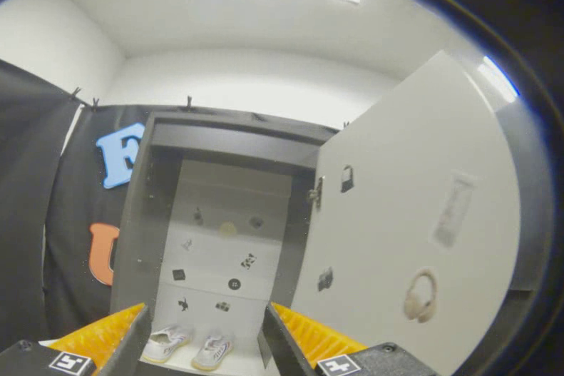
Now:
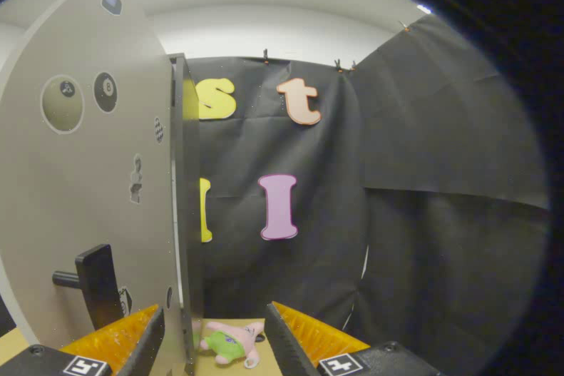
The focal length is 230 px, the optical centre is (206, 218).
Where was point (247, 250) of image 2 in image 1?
hidden
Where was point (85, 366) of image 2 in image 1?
on the gripper
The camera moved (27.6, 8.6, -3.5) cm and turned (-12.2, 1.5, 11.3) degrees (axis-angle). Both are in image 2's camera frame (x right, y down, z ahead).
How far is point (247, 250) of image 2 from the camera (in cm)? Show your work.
Same point in image 1: hidden, so can't triangulate
Estimated depth ≈ 102.0 cm
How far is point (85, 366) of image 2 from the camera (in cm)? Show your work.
Same point in image 1: it moves with the camera, so can't triangulate
Estimated depth ≈ 6.3 cm
